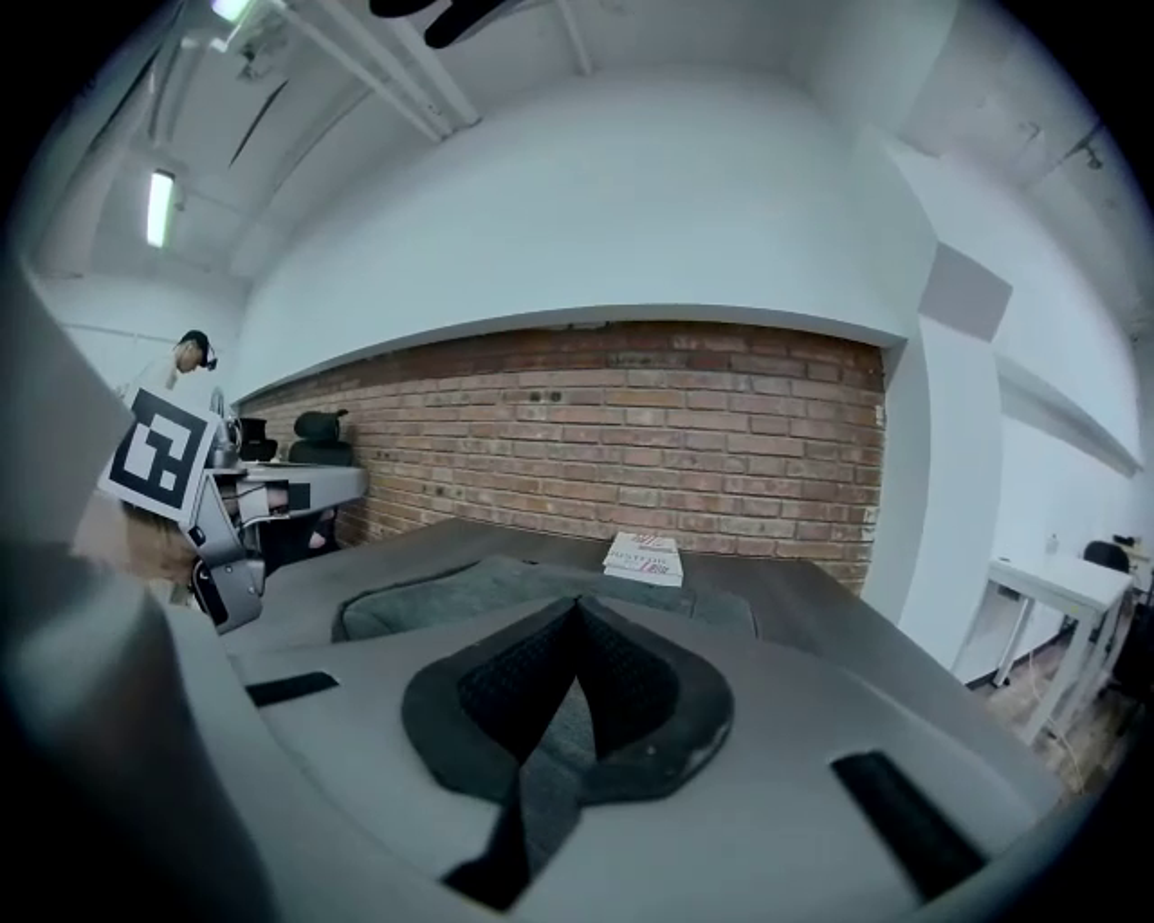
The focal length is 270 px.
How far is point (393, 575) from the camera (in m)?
0.466
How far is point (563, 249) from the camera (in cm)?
68.0
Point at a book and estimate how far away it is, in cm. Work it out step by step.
Position in the image: (648, 557)
Edge pixels: (606, 553), (681, 564)
Span in pixels = √((681 - 606)² + (564 - 553)²) = 76 px
True span ≈ 18.1 cm
Depth = focal length × true span / span in pixels = 270 × 18.1 / 76 = 64.3 cm
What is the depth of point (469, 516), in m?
0.932
